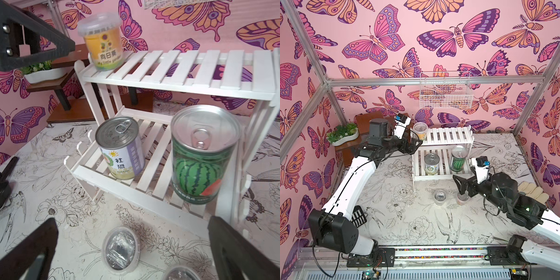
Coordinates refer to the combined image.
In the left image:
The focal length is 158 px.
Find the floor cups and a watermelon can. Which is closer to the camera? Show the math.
Floor cups: pixel (120, 249), depth ≈ 28.3 cm
Watermelon can: pixel (201, 155), depth ≈ 16.6 cm
Compare the depths: 16.6 < 28.3
Answer: watermelon can
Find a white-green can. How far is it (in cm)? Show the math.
Pixel: (119, 147)
Edges: (101, 151), (141, 144)
Span in pixels = √((141 - 101)² + (151 - 144)²) = 41 px
Physical span ≈ 6.6 cm
Distance = focal length × physical span / span in pixels = 158 × 6.6 / 41 = 25.4 cm
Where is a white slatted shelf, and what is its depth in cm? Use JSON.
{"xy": [180, 70], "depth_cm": 22.5}
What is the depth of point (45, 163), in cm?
54.6
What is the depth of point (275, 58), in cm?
19.6
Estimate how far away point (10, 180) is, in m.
0.525
